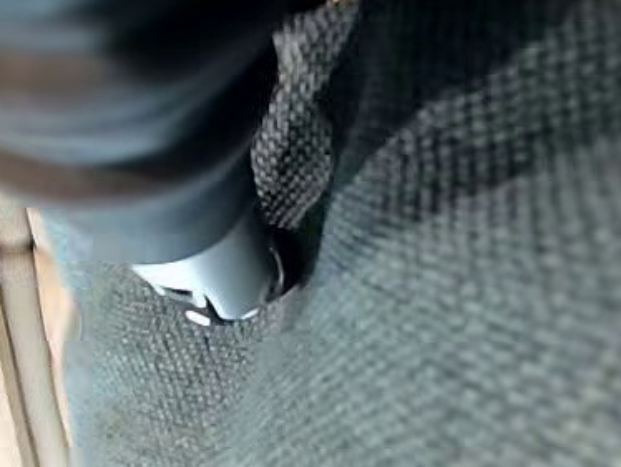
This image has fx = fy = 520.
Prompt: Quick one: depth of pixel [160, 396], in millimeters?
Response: 122 mm.

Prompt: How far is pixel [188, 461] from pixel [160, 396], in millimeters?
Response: 16 mm.

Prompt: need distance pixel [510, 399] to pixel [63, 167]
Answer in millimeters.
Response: 59 mm.

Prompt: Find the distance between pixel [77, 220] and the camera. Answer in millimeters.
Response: 66 mm.

